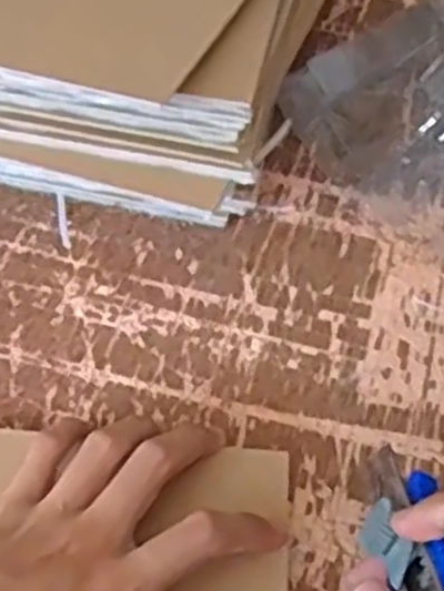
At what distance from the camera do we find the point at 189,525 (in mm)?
338

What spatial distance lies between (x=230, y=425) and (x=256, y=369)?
0.036m

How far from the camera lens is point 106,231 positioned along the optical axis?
1.637 feet

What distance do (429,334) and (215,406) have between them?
0.123 metres

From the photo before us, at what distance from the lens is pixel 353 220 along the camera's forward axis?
51.9 cm

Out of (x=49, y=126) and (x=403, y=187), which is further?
(x=403, y=187)

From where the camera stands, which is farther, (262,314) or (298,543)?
(262,314)

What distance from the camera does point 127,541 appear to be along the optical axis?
343 mm

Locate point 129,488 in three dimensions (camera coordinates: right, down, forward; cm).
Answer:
(-3.7, 7.7, 35.3)

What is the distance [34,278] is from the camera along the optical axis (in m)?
0.471

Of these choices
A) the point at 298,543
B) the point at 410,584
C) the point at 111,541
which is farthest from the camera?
the point at 298,543

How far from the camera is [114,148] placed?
45.2 cm

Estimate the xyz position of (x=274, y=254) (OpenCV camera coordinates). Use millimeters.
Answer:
(30, -23, 493)

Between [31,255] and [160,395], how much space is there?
116 millimetres

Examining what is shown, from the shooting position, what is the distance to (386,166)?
0.553 metres

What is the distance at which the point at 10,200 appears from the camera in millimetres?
512

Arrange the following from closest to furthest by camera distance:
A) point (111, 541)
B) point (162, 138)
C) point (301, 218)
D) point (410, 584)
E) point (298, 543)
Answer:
1. point (410, 584)
2. point (111, 541)
3. point (298, 543)
4. point (162, 138)
5. point (301, 218)

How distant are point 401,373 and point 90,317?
0.527ft

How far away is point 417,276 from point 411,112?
153mm

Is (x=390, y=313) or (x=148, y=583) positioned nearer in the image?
(x=148, y=583)

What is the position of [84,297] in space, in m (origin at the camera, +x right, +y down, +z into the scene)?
(-0.071, 0.001, 0.464)

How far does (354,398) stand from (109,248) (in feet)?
0.523

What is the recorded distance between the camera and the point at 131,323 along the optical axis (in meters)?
0.454
